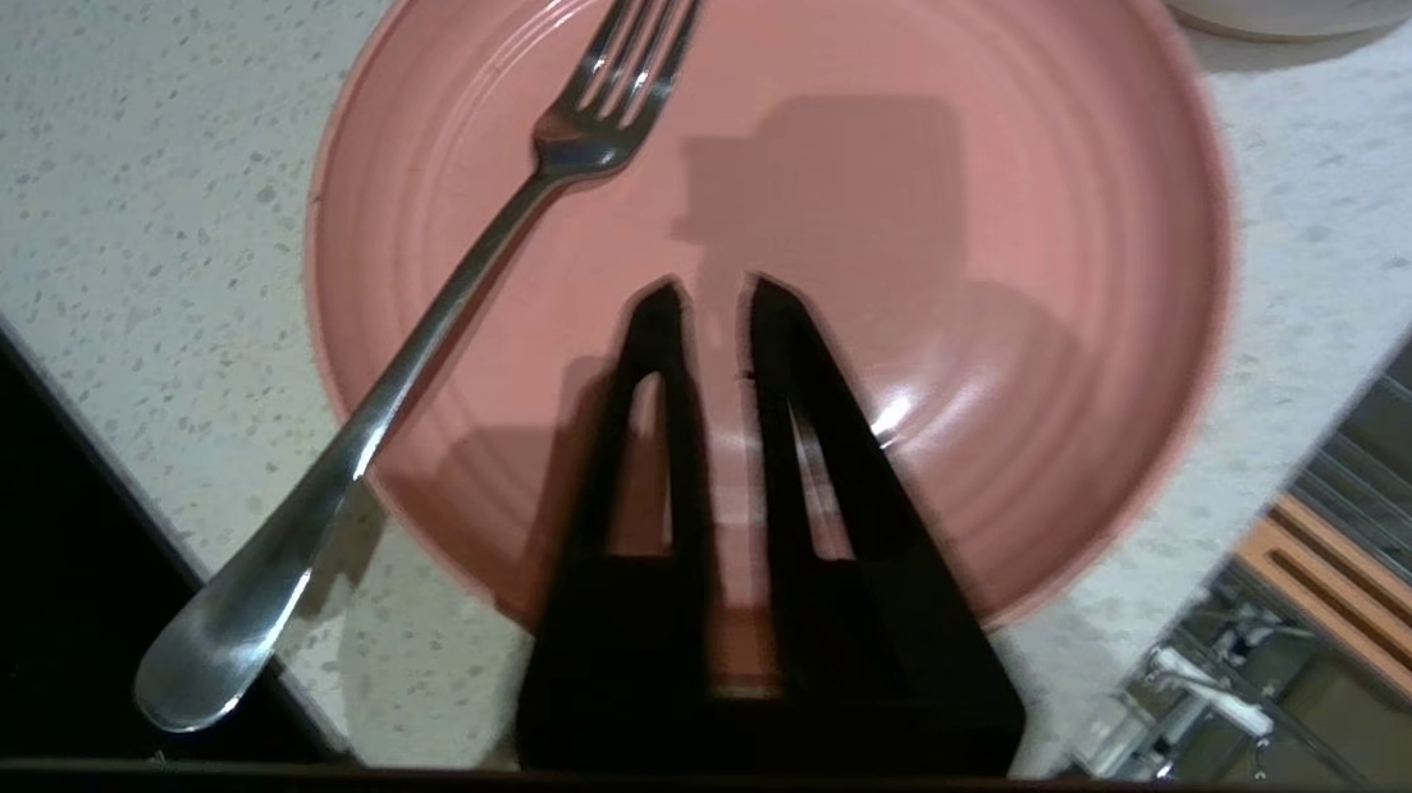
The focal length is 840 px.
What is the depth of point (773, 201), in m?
0.197
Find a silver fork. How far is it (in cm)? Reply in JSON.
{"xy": [471, 279], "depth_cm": 19.6}
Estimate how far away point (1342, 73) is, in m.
0.195
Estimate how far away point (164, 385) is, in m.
0.214
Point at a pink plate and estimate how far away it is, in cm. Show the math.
Position in the image: (903, 129)
Endpoints: (306, 274), (1232, 274)
Apparent span = 1232 − 306 = 926 px
Actual span ≈ 19.2 cm
Depth = focal length × actual span / apparent span = 840 × 19.2 / 926 = 17.4 cm
